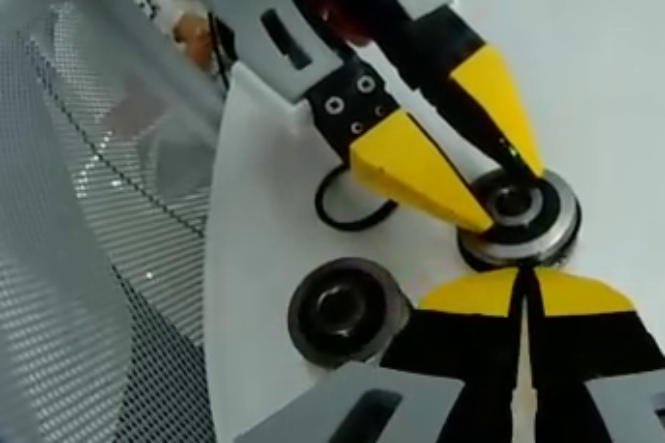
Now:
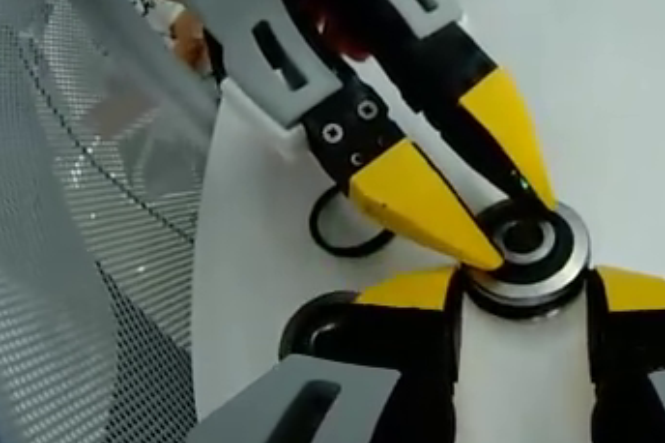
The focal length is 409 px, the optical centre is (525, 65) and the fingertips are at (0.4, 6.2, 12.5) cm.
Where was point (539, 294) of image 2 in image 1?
[527, 254]
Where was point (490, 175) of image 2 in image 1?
[481, 145]
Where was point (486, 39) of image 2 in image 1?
[477, 23]
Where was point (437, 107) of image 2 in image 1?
[432, 83]
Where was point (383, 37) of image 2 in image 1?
[381, 21]
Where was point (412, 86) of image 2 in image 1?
[409, 66]
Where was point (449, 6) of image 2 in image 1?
out of view
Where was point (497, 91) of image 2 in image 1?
[487, 67]
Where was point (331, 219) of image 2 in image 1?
[336, 197]
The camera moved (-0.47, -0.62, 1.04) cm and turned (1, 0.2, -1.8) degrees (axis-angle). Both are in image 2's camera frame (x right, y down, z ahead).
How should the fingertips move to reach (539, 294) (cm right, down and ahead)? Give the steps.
In image 1: (527, 254)
Lens distortion: too large to triangulate
Depth by eye ≈ 10.7 cm
Right of the camera ≈ 0.4 cm
Down from the camera ≈ 6.7 cm
From the fingertips = (right, down, depth) − fingertips = (0.4, 6.7, 10.7) − (0.4, 6.2, 12.5) = (0.0, 0.5, -1.8) cm
Between the fingers? yes
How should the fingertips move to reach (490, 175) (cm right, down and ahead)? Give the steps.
In image 1: (481, 145)
Lens distortion: small
Corrected for the turn = (481, 145) rotated by (-1, -0.2, 1.8) degrees = (477, 151)
Disparity in y = 151 − 175 = -24 px
Pixels from centre = 151 − 65 = 86 px
Depth = (focal length × move down − pixels from centre × move ahead) / disparity = (409 × (-0.62) − 86 × 1.04) / (-24) = (-253.58 − 89.44) / (-24) = -343.02 / (-24) = 14.3 cm
Right of the camera = (x − centre x) × depth / focal length = (490 − 525) × 14.3 / 409 = -1.2 cm
Down from the camera = (y − centre y) × depth / focal length = (175 − 65) × 14.3 / 409 = 3.8 cm
From the fingertips = (right, down, depth) − fingertips = (-1.2, 3.8, 14.3) − (0.4, 6.2, 12.5) = (-1.6, -2.4, 1.8) cm
Between the fingers? no
